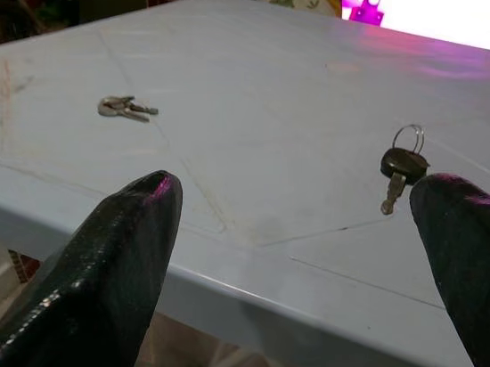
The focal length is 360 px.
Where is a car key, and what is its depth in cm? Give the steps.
Position in the image: (403, 165)
Edge pixels: (380, 169), (426, 169)
Size in pixels = 426 - 380 = 46 px
Real size ≈ 3.6 cm
Distance = focal length × real size / size in pixels = 360 × 3.6 / 46 = 28.2 cm
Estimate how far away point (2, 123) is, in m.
0.286
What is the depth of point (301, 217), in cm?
23.7
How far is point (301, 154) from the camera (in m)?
0.302
